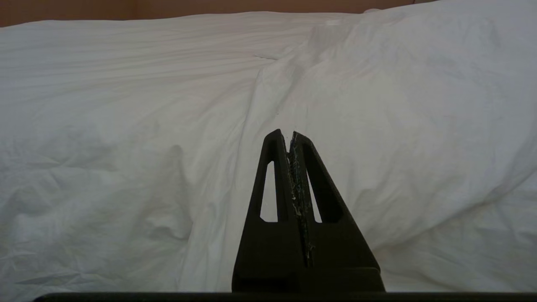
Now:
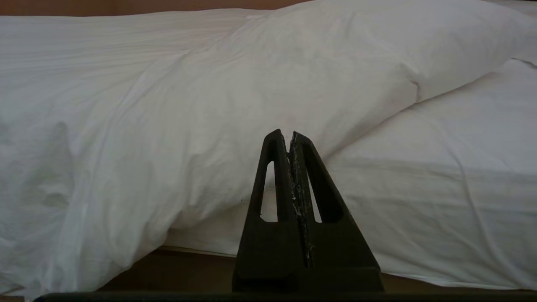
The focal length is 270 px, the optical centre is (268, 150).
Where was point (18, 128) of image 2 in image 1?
[122, 150]
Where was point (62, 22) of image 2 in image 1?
[112, 26]
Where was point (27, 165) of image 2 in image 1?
[136, 195]
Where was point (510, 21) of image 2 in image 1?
out of view
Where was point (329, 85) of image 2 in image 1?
[506, 106]
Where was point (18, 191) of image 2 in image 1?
[125, 224]
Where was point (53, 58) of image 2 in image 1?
[126, 66]
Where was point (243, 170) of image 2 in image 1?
[416, 209]
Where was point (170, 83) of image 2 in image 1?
[303, 100]
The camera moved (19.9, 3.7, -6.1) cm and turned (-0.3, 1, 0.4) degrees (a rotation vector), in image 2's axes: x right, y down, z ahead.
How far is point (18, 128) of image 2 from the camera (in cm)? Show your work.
In image 1: (122, 150)
Lens distortion: small
With the camera's turn undone = (122, 150) rotated by (0.3, -1, -0.4) degrees = (116, 150)
Parallax in x = 116 − 18 = 98 px
Pixels from centre = 116 − 268 = -152 px
Depth = (focal length × move right − pixels from centre × move ahead) ÷ parallax = (270 × 19.9 − (-152) × (-6.1)) ÷ 98 = (5373 − 927.2) ÷ 98 = 4445.8 ÷ 98 = 45.4 cm
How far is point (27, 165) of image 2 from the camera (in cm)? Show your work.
In image 1: (136, 195)
Lens distortion: small
With the camera's turn undone = (136, 195) rotated by (0.3, -1, -0.4) degrees = (131, 195)
Parallax in x = 131 − 27 = 104 px
Pixels from centre = 131 − 268 = -137 px
Depth = (focal length × move right − pixels from centre × move ahead) ÷ parallax = (270 × 19.9 − (-137) × (-6.1)) ÷ 104 = (5373 − 835.7) ÷ 104 = 4537.3 ÷ 104 = 43.6 cm
